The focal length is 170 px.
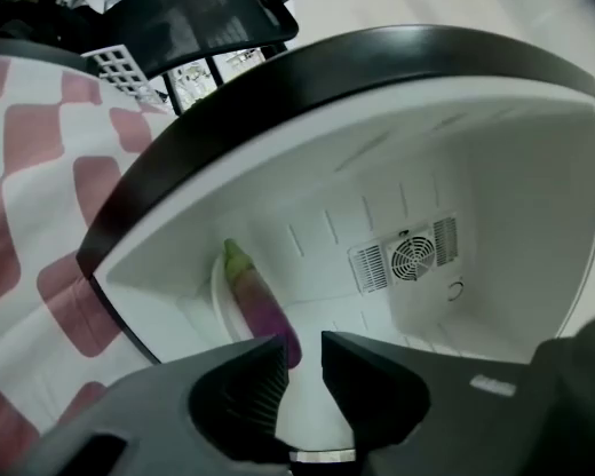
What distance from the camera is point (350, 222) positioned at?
256 millimetres

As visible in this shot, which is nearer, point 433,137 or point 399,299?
point 433,137

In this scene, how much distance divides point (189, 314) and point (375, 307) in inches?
12.19

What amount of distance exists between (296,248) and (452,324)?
358mm

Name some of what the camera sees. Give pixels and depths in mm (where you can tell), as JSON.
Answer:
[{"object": "fan grille", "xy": [417, 255], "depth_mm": 261}, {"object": "white plate", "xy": [215, 295]}, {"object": "eggplant", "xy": [261, 304]}]

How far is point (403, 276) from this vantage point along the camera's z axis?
0.28 metres

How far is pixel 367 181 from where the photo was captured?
0.769 feet

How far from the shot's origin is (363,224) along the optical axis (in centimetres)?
25.5

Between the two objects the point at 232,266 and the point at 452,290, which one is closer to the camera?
the point at 232,266

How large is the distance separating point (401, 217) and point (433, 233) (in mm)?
70

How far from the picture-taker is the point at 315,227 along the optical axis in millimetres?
264

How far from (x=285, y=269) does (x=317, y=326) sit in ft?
0.48

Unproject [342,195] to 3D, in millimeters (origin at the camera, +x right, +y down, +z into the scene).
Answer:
(65, -63, 244)

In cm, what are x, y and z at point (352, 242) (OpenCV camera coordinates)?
(8.8, 0.6, 26.5)

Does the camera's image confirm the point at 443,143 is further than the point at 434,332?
No

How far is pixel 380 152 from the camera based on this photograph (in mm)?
219

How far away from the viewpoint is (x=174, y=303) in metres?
0.12

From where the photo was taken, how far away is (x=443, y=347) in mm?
233
